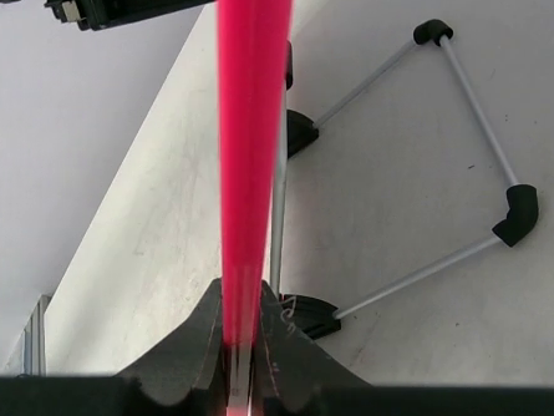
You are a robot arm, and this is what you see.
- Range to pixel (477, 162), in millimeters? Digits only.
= 233
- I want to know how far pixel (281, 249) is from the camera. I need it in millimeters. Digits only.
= 325
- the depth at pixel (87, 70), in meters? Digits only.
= 0.733
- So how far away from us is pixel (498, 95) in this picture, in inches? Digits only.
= 9.4
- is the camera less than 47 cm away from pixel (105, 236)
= Nope
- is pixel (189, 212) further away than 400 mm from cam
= Yep
